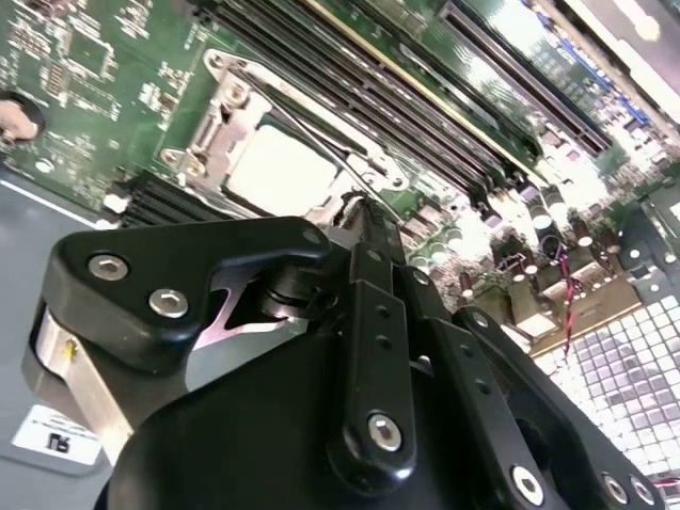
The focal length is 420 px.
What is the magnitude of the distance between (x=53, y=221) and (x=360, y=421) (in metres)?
0.225

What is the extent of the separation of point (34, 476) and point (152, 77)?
16.6 centimetres

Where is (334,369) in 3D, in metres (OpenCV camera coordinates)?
(-0.001, 0.022, 0.081)

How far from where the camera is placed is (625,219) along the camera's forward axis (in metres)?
0.206

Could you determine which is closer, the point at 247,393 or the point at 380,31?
the point at 247,393

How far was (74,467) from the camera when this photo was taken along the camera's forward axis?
170 mm

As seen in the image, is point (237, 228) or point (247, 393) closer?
point (247, 393)

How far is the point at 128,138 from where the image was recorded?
200mm

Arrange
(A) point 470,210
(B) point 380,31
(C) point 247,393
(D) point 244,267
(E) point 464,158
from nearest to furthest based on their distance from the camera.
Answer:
1. (C) point 247,393
2. (D) point 244,267
3. (B) point 380,31
4. (E) point 464,158
5. (A) point 470,210

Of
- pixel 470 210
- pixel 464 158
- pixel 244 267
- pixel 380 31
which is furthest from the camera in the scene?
pixel 470 210

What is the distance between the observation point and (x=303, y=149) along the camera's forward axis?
0.187 metres

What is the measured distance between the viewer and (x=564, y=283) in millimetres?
220

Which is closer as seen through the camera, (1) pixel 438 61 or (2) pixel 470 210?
(1) pixel 438 61

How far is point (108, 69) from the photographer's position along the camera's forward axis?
177mm

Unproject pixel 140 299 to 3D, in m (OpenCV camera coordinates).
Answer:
(-0.034, 0.008, 0.072)

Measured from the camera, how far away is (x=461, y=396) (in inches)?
3.17

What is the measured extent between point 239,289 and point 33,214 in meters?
0.181

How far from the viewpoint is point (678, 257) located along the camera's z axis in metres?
0.177

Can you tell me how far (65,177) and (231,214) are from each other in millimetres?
89

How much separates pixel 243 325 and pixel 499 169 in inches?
5.48

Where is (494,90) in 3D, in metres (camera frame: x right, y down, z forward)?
(0.062, -0.066, 0.168)

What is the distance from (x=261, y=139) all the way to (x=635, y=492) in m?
0.169

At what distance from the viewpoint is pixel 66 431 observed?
0.175 meters
